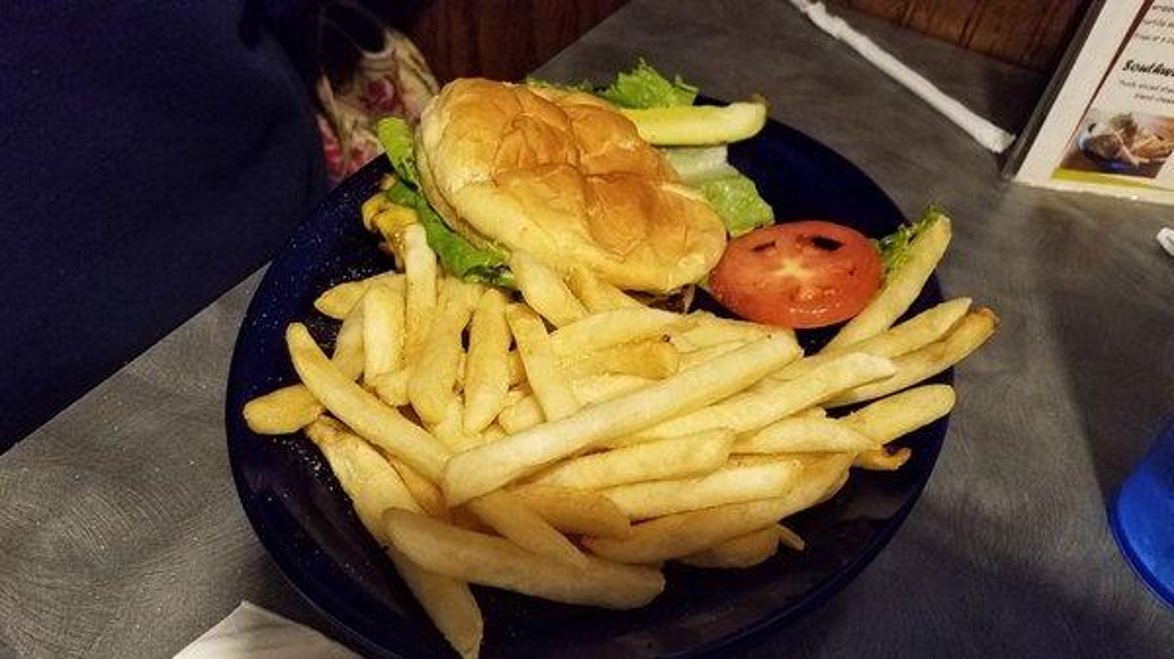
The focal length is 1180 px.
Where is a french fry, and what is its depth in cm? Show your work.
Location: (609, 421)
Endpoints: (445, 483), (793, 351)
Apparent size = sqrt((793 - 445)^2 + (483 - 351)^2) = 372 px
Physical size: about 10.5 cm
Depth = focal length * physical size / apparent size = 1180 * 10.5 / 372 = 33.3 cm
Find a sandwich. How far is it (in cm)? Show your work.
Location: (576, 176)
Endpoints: (396, 169), (756, 192)
Apparent size = sqrt((756 - 396)^2 + (192 - 169)^2) = 361 px
Physical size: about 13.1 cm
Depth = focal length * physical size / apparent size = 1180 * 13.1 / 361 = 42.8 cm
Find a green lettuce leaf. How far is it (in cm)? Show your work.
Location: (431, 219)
Endpoints: (376, 126), (492, 284)
Apparent size = sqrt((492 - 376)^2 + (284 - 126)^2) = 196 px
Physical size: about 7.0 cm
Depth = focal length * physical size / apparent size = 1180 * 7.0 / 196 = 42.1 cm
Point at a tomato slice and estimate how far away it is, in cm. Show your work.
Location: (797, 274)
Endpoints: (709, 280), (879, 268)
Apparent size = sqrt((879 - 709)^2 + (280 - 268)^2) = 170 px
Physical size: about 6.2 cm
Depth = focal length * physical size / apparent size = 1180 * 6.2 / 170 = 43.0 cm
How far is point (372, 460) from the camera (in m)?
0.350
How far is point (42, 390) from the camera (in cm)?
51.8
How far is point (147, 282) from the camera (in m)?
0.553
